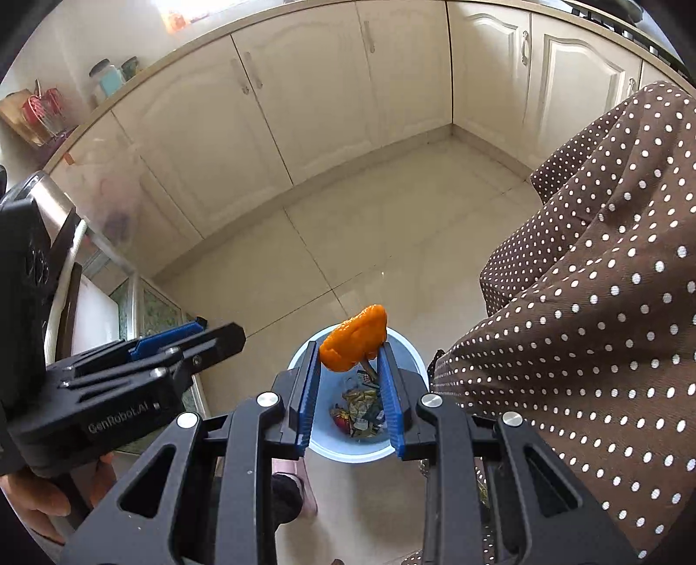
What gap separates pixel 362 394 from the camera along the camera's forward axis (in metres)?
0.60

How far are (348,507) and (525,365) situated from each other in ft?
2.06

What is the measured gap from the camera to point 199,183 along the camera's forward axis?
31.87 inches

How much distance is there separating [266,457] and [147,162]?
97.2cm

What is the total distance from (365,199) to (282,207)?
348 millimetres

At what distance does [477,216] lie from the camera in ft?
2.87

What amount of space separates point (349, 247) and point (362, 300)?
0.21 meters

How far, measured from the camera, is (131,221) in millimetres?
651

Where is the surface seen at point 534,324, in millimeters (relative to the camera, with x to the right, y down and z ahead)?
(100, 22, 117)

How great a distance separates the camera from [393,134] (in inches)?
41.10

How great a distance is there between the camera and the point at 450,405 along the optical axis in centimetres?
7.2

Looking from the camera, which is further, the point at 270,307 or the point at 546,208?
the point at 270,307

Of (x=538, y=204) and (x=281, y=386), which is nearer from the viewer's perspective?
(x=281, y=386)

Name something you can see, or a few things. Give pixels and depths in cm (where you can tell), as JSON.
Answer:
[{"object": "polka-dot cloth", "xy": [587, 304]}, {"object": "blue bin", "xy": [409, 352], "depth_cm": 42.4}]

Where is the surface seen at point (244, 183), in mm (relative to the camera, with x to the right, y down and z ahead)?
(-383, -374, 909)

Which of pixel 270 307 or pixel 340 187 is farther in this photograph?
pixel 340 187

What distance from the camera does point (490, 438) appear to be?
61 millimetres

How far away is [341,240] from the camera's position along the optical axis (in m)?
0.93
